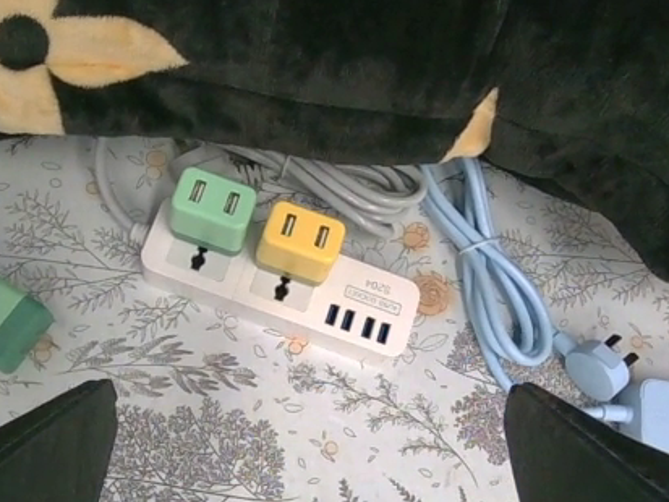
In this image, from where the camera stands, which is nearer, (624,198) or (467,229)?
(624,198)

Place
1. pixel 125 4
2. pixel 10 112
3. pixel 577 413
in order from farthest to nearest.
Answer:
pixel 10 112
pixel 125 4
pixel 577 413

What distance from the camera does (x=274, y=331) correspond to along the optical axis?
0.41 m

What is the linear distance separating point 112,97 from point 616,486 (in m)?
0.31

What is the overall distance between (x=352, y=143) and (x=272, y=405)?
0.510 feet

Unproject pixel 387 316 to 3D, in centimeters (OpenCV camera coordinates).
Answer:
(3.1, 3.8, 39.9)

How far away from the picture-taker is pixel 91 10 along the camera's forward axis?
0.31m

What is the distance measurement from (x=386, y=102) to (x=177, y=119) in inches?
4.18

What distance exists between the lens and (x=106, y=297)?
0.40m

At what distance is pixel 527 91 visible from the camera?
36.0 cm

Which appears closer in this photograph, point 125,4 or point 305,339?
point 125,4

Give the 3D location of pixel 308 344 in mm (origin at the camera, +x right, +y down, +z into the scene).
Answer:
(-16, 56, 416)

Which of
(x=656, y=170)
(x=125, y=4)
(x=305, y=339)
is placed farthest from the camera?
(x=305, y=339)

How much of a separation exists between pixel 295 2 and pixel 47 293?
0.703 ft

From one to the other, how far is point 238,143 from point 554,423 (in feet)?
0.95

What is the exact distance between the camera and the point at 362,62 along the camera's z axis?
1.108 feet

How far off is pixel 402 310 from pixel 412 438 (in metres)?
0.08

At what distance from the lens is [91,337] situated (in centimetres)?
39.2

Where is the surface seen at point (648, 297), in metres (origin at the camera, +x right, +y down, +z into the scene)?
(0.214, 0.032, 0.474)

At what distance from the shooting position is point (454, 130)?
38.2 centimetres

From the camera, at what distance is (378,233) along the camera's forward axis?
42.3 centimetres

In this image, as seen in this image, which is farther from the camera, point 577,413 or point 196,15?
point 196,15

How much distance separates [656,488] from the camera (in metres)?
0.09
